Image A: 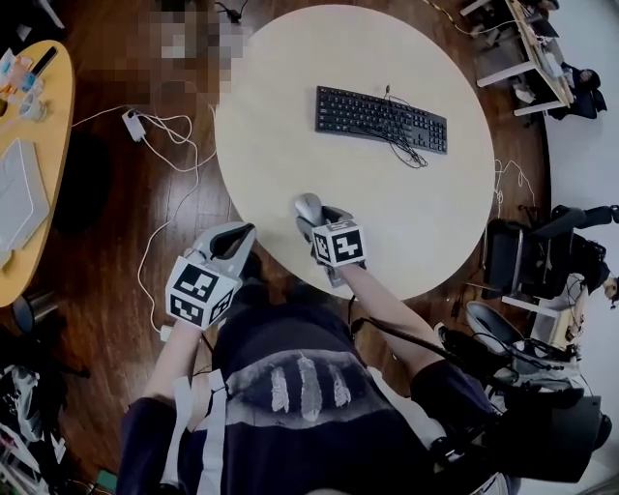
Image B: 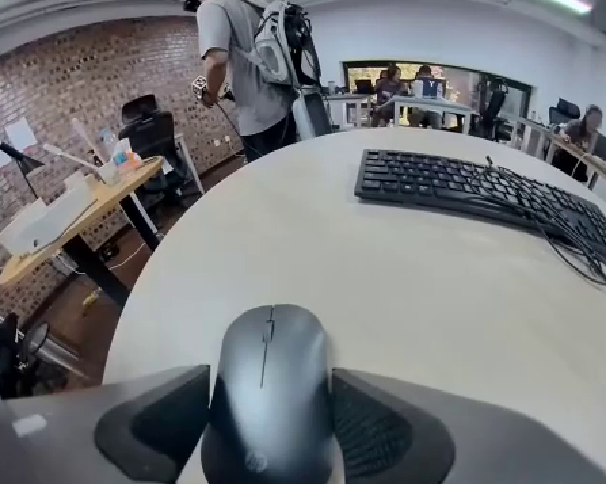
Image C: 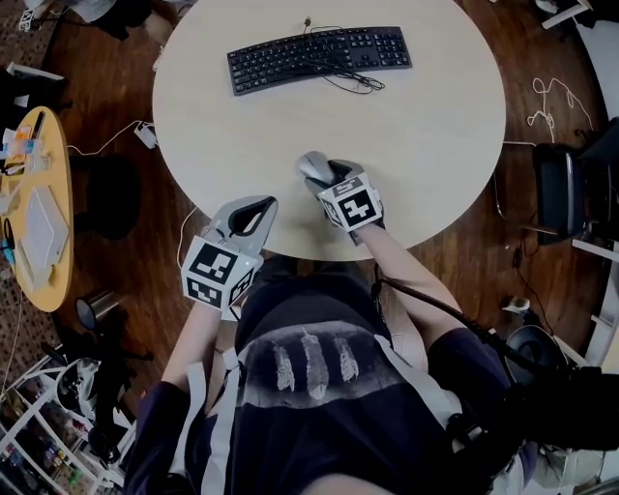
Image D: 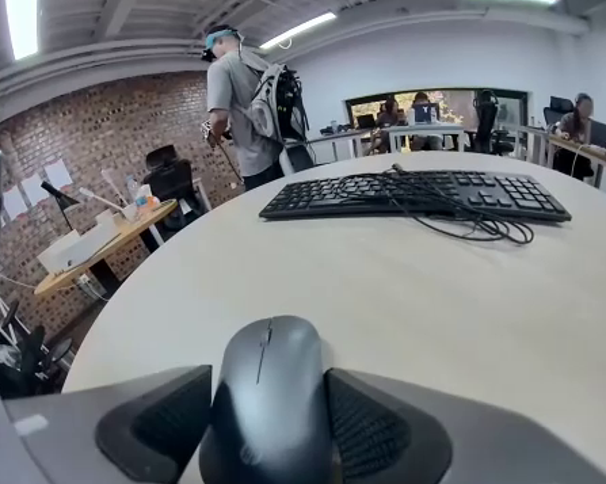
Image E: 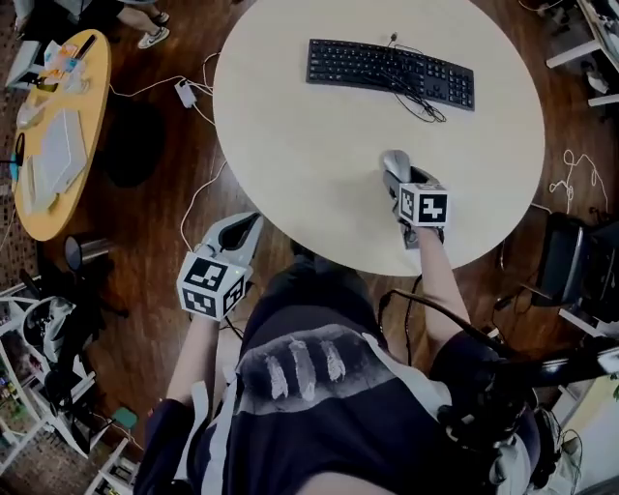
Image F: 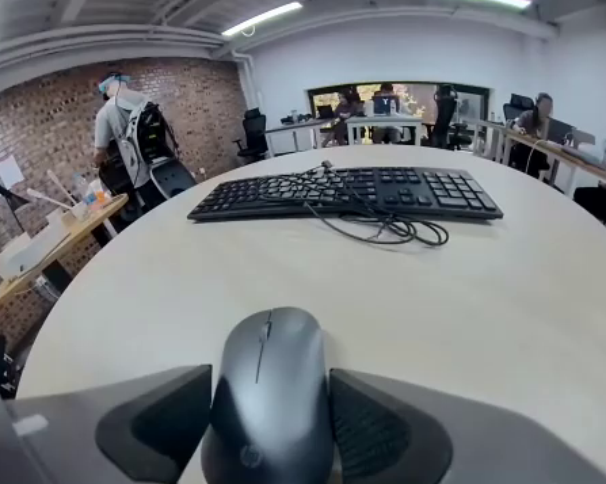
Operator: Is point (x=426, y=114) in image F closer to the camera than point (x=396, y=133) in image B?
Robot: no
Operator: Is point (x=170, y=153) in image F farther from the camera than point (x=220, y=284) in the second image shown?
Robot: yes
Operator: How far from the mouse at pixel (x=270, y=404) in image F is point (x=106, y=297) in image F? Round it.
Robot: 27cm
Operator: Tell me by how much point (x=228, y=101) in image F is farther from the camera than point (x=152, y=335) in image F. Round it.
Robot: 347cm
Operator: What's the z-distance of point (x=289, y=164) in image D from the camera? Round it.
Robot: 109cm
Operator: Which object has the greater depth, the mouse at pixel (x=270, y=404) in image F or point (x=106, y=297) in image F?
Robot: point (x=106, y=297) in image F
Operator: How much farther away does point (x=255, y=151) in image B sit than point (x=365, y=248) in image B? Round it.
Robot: 85cm
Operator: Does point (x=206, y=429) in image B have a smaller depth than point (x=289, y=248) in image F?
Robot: yes
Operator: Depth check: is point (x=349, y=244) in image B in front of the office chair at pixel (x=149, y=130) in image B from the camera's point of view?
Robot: yes
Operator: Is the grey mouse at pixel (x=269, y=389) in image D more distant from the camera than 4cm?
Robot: yes
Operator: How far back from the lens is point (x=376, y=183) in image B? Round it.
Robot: 23cm
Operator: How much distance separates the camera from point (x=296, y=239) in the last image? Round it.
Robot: 23cm
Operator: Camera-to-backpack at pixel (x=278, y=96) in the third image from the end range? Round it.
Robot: 97cm
